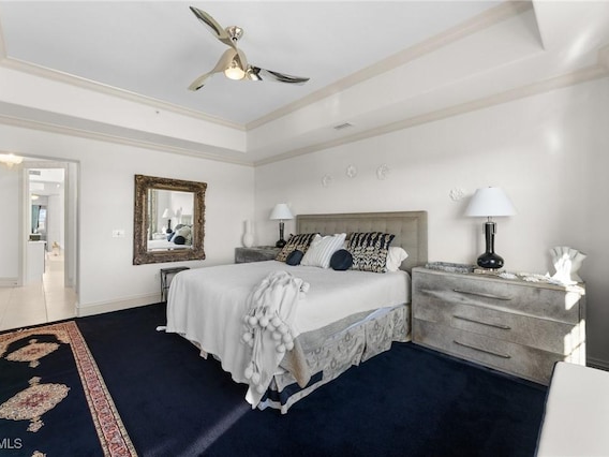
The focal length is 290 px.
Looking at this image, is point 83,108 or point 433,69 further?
point 83,108

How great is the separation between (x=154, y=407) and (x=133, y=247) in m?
2.91

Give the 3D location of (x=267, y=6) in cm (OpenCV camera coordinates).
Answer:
(-28, -166, 216)

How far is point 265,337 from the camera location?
74.4 inches

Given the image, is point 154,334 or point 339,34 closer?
point 339,34

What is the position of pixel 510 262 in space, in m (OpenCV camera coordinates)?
(1.98, 0.32, 2.89)

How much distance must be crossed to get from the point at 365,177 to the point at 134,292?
3.76 metres

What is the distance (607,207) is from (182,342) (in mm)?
3975

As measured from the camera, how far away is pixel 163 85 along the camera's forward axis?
10.8ft

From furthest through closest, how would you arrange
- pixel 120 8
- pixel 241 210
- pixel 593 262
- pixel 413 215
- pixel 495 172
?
pixel 241 210
pixel 413 215
pixel 495 172
pixel 593 262
pixel 120 8

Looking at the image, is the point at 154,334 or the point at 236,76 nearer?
the point at 236,76

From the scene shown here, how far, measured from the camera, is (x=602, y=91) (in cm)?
248

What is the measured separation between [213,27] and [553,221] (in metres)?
3.20

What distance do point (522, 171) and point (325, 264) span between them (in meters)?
2.15

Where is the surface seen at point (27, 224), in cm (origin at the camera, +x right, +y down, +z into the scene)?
(-560, -8, 560)

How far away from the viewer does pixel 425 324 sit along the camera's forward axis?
2.91 m

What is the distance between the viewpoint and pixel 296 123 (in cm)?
394

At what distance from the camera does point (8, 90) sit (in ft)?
9.12

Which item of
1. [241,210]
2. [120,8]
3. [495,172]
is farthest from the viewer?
[241,210]

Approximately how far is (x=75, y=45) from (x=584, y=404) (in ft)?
13.0

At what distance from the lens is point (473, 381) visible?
2.35m

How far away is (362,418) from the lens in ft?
6.17

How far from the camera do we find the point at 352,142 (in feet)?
13.7
